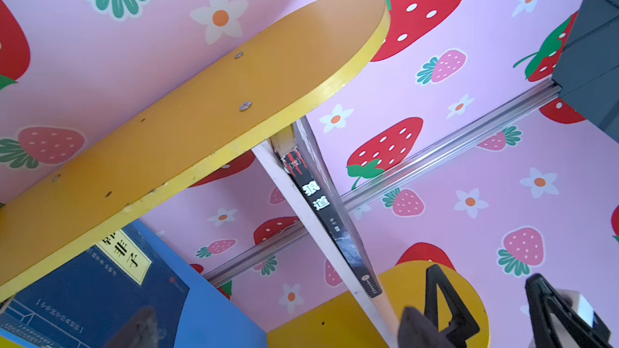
Query: How far ahead of your fingertips is the yellow label, counting only the way the gripper faces in m?
Result: 0.213 m
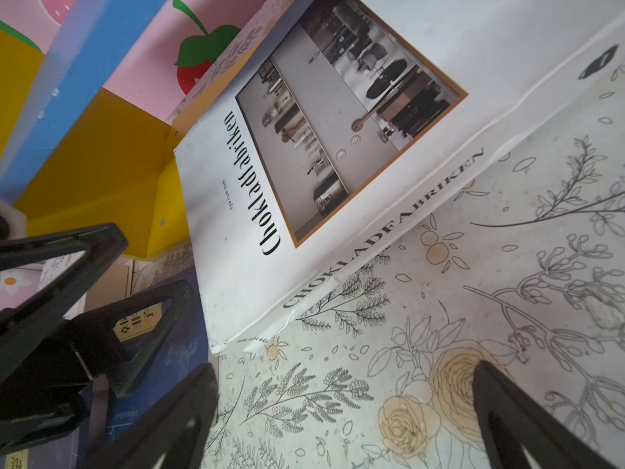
Query: How far ahead of your fingertips is the smooth blue board at (100, 31), counting only the way the gripper faces in m?
Result: 0.069 m
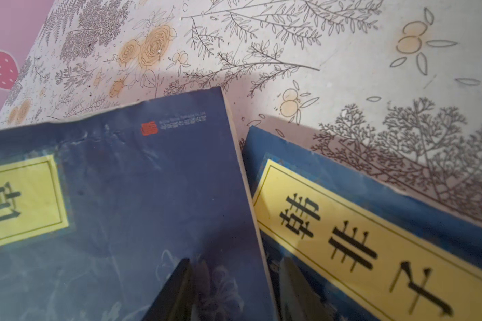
Query: How far ahead of your fingertips is the book at (61, 216), counting only the way the gripper faces in m?
Result: 0.006 m
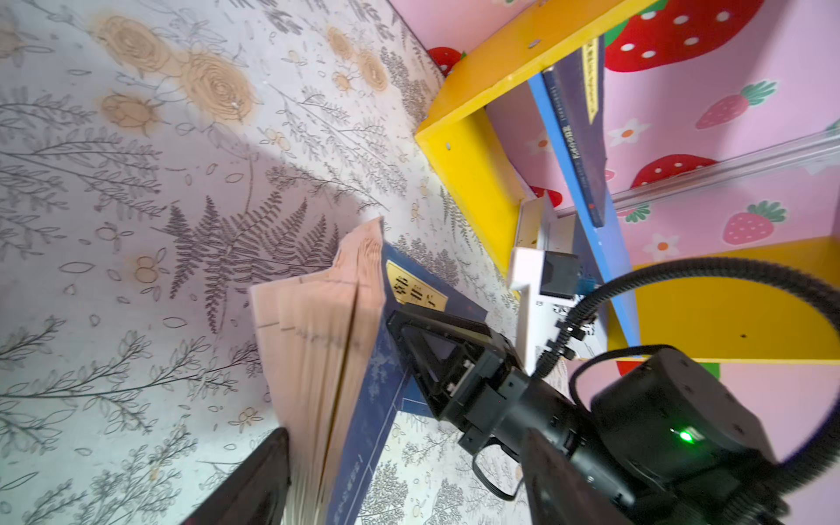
Query: How far ahead of your fingertips is the yellow label at (412, 290), counting only the way the gripper faces in m?
Result: 0.187 m
